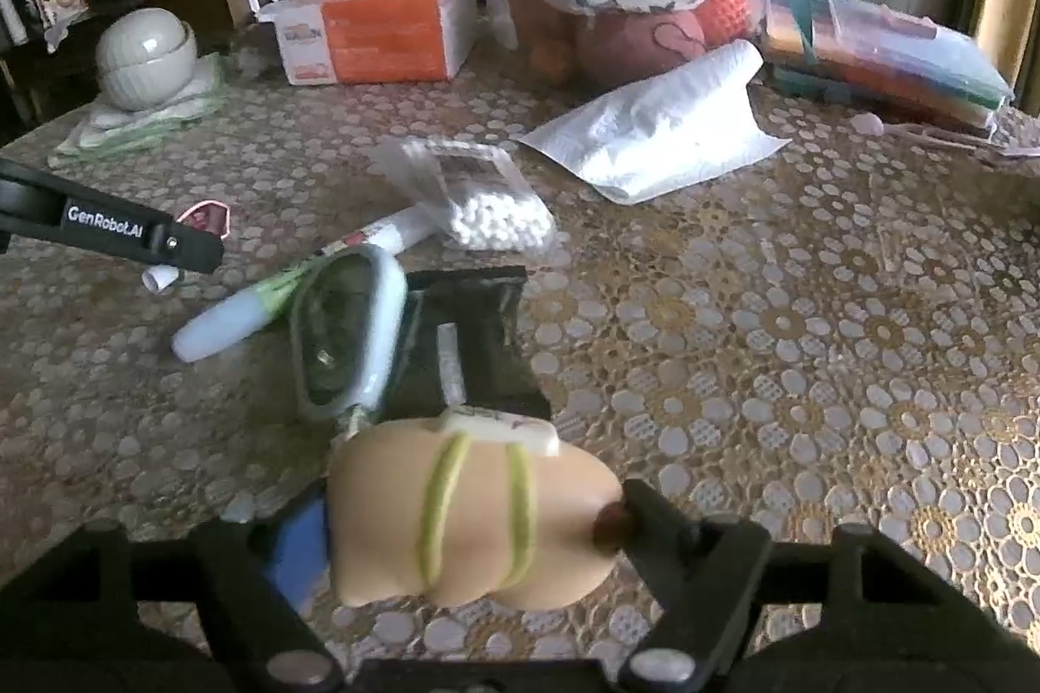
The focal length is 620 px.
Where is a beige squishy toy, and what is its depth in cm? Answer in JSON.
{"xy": [462, 506], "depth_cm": 12.0}
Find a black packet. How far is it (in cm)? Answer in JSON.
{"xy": [471, 301], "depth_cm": 22.5}
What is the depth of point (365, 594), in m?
0.12
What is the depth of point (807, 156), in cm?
31.9
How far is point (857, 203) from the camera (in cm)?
28.8
